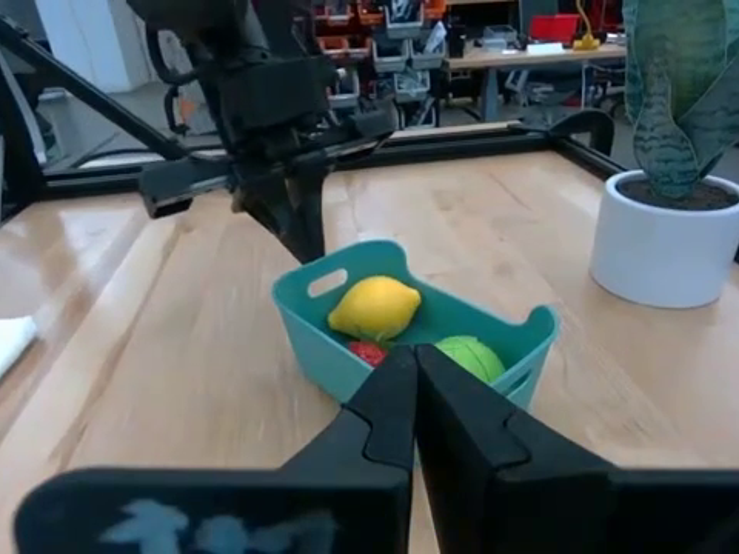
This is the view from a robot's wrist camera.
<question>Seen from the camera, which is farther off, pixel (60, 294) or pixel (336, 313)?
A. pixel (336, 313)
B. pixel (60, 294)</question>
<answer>B.</answer>
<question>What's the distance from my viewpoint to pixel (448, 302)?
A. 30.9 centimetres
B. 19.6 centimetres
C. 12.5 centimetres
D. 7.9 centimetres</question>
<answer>A.</answer>
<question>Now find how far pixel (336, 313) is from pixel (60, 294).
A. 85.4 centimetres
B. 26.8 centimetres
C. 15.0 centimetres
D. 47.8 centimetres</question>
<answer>B.</answer>
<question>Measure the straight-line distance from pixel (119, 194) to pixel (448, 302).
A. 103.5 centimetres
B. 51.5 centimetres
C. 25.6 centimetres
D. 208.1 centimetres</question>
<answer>B.</answer>
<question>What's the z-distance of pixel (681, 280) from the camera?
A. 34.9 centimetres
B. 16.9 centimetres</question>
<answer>A.</answer>
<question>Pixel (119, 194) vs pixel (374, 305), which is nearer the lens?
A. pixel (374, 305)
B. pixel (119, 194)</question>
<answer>A.</answer>
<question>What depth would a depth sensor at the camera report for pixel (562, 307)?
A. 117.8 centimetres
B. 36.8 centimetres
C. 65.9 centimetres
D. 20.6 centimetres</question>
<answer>B.</answer>
